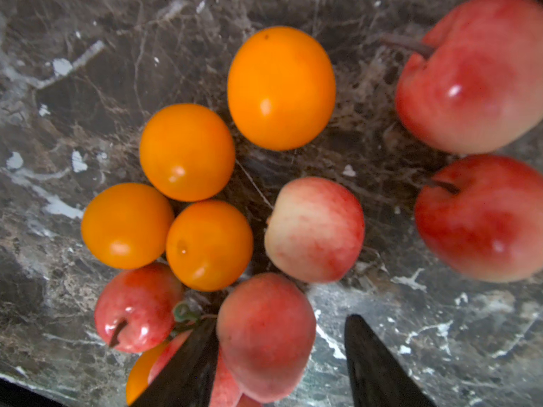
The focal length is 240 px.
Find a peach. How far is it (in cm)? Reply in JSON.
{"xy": [314, 237], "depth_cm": 7.0}
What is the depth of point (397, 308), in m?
0.110
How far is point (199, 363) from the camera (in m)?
0.075
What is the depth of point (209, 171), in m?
0.080
